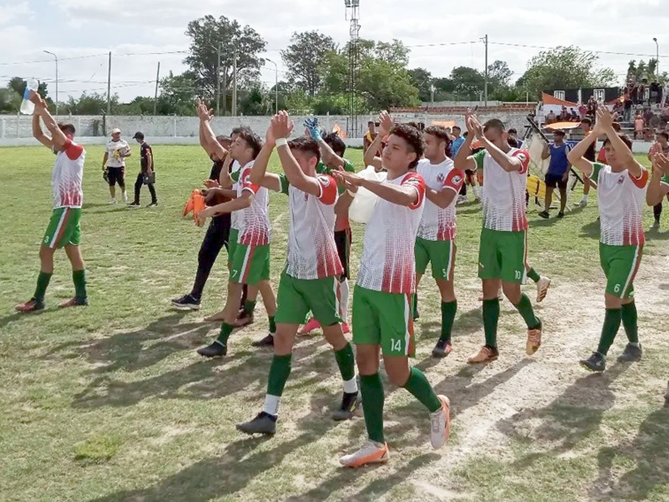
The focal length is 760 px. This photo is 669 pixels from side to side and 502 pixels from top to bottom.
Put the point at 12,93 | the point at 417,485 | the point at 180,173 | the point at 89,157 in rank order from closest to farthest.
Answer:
the point at 417,485, the point at 180,173, the point at 89,157, the point at 12,93

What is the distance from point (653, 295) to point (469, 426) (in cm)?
508

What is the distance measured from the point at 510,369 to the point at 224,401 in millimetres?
2642

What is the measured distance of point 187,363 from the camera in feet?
23.4

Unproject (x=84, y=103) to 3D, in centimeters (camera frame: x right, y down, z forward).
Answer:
(-2403, -1412, 7282)

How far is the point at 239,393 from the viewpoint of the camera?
632 centimetres

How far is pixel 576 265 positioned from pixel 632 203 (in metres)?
5.08

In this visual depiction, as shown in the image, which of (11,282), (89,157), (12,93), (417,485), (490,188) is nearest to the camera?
(417,485)

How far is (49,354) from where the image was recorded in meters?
7.39

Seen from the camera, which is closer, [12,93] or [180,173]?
[180,173]

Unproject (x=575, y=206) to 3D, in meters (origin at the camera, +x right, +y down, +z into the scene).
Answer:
(5.83, -1.08, 18.41)

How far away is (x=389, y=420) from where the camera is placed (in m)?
5.77

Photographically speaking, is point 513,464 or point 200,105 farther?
point 200,105

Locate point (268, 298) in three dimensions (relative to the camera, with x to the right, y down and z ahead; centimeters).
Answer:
(-66, 48, 758)

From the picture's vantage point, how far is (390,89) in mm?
72729

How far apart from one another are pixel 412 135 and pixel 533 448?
2.33 m

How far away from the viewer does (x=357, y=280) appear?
495 centimetres

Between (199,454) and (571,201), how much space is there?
15.6 meters

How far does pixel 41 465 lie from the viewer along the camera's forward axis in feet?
16.2

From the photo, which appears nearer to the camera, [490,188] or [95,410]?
[95,410]

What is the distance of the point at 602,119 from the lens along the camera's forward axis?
6.08 metres

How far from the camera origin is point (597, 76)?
74623 mm

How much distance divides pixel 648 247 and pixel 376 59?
217ft
